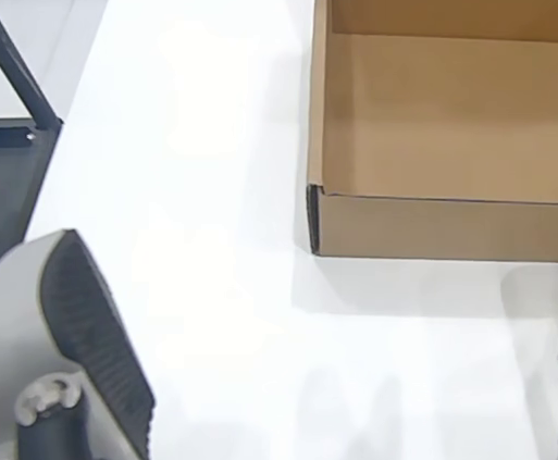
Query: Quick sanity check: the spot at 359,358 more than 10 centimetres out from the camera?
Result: Yes
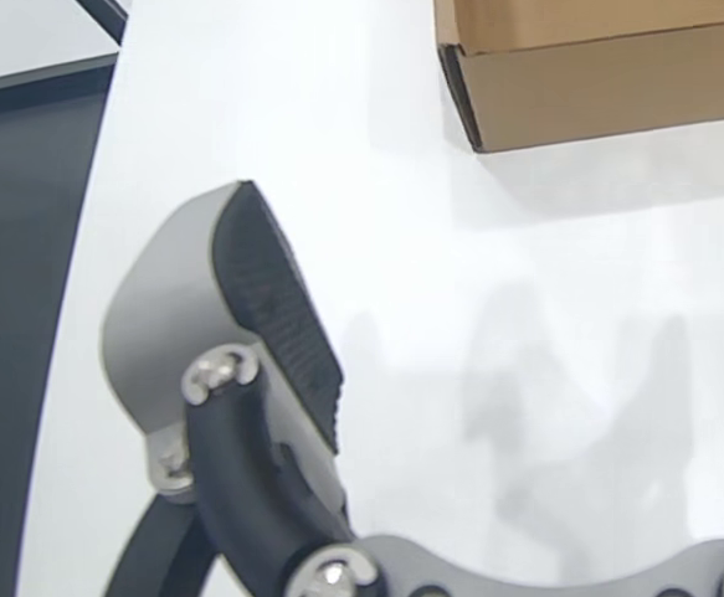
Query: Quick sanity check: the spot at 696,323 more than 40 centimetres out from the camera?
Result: No
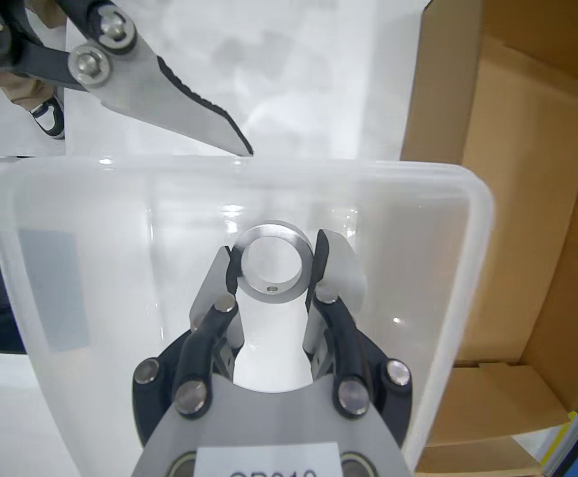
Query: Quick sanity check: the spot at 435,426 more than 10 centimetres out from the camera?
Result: Yes
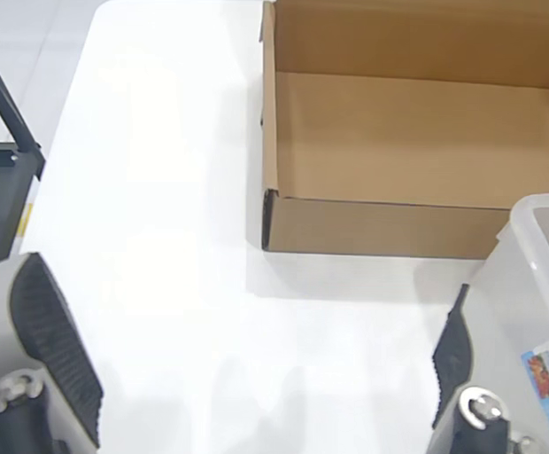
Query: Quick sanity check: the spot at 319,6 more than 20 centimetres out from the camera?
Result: Yes
